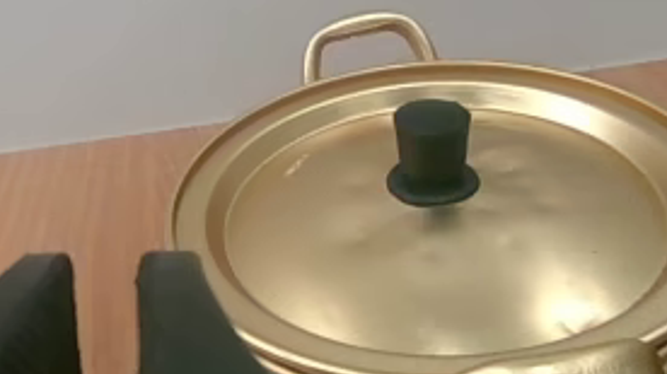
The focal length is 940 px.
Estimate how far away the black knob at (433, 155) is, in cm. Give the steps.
Actual size ≈ 3.2 cm
Endpoints: (433, 100), (433, 206)
Apparent size = 206 − 100 = 106 px
Distance from the camera = focal length × actual size / apparent size = 940 × 3.2 / 106 = 28.4 cm
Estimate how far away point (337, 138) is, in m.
0.338
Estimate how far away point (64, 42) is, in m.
0.491
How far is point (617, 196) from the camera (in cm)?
28.1
